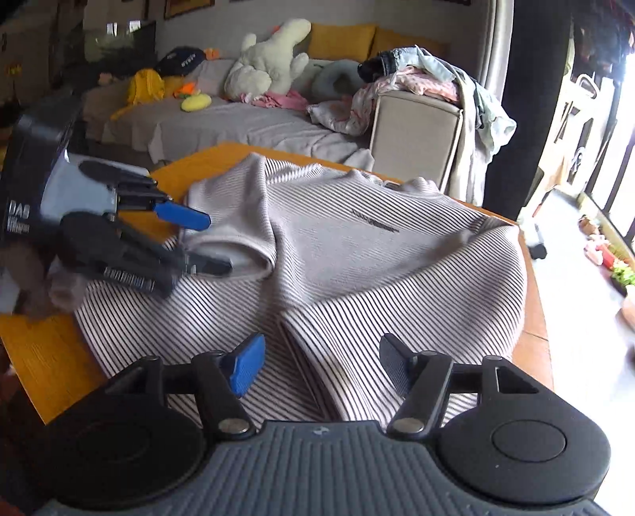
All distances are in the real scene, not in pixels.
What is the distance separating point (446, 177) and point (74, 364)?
896 mm

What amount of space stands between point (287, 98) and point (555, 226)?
221.0 cm

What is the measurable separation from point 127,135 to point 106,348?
174.5 centimetres

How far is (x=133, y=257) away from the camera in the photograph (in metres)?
0.157

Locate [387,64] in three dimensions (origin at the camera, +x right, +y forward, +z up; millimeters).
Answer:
(186, 673, 578)

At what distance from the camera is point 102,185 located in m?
0.171

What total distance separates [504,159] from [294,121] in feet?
2.896

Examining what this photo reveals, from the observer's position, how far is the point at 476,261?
9.63 inches

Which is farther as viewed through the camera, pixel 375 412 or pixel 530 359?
pixel 530 359

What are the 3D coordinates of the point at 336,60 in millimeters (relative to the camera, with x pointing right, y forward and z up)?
(78, 1201, 1030)

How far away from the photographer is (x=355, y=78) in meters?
1.169

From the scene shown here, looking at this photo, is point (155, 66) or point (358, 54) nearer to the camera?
point (358, 54)

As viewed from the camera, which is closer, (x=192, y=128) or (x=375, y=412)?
(x=375, y=412)

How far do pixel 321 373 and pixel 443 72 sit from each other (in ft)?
2.815

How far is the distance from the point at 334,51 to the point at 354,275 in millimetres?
1577

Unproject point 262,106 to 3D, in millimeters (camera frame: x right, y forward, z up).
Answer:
(-276, 1244, 779)

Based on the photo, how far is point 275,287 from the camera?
219 mm

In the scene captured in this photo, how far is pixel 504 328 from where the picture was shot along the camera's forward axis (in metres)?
0.195

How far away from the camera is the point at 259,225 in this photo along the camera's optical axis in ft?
0.899

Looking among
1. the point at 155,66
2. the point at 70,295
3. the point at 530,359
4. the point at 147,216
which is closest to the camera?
the point at 70,295

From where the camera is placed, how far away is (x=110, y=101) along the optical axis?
4.887ft

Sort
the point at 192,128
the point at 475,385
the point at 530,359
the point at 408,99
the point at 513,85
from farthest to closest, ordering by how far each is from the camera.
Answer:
the point at 192,128, the point at 513,85, the point at 408,99, the point at 530,359, the point at 475,385

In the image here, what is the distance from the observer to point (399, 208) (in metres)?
0.336
